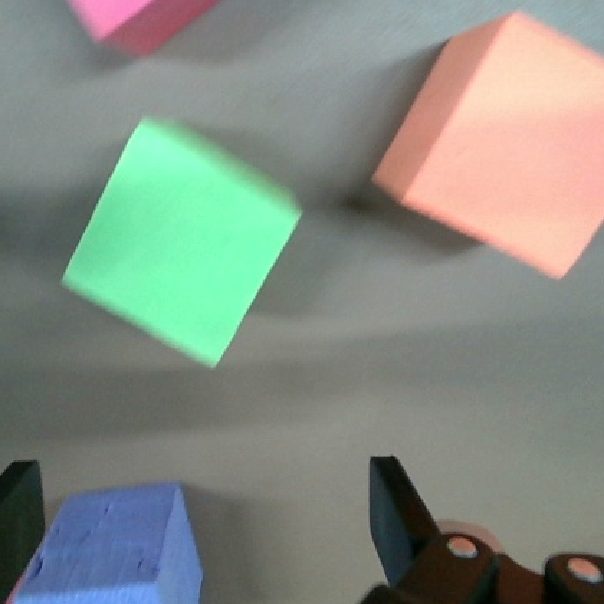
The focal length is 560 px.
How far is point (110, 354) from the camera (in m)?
0.256
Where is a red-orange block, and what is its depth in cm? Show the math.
Pixel: (529, 131)
Endpoints: (479, 238), (579, 43)
Size in pixels = √((579 - 479)² + (238 - 43)²) = 219 px
Real size ≈ 6.3 cm
Distance = focal length · real size / size in pixels = 560 · 6.3 / 219 = 16.1 cm
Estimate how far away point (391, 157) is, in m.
0.216
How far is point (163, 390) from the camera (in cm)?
25.9
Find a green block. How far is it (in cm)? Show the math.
Pixel: (190, 227)
Endpoints: (102, 194), (260, 282)
Size in pixels = √((260 - 102)² + (282 - 194)²) = 181 px
Real size ≈ 5.8 cm
Distance = focal length · real size / size in pixels = 560 · 5.8 / 181 = 17.9 cm
